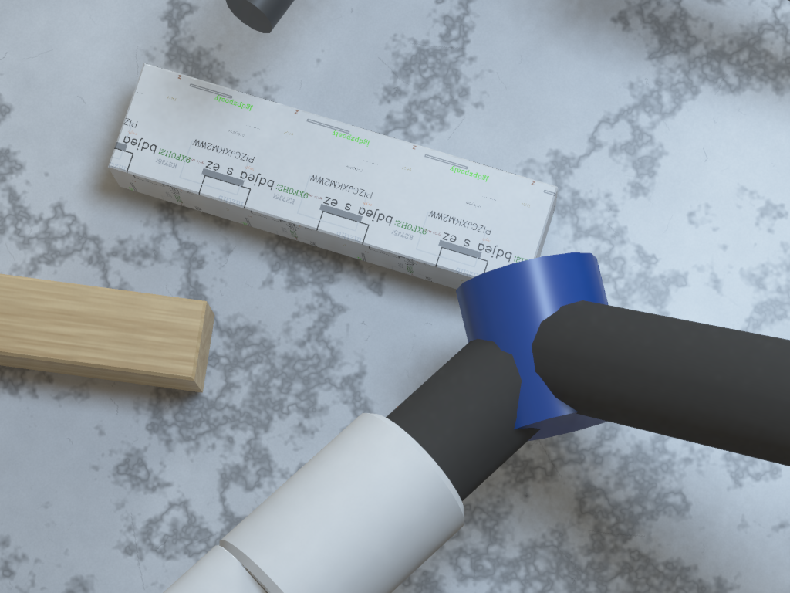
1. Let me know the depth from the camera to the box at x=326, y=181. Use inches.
42.9
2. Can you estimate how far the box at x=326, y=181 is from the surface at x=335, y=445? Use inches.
5.8
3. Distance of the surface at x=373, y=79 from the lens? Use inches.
44.7
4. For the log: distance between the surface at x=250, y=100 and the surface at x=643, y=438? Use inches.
8.7
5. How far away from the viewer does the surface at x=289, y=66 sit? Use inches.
44.8
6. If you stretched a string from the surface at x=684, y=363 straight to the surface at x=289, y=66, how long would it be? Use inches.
11.3
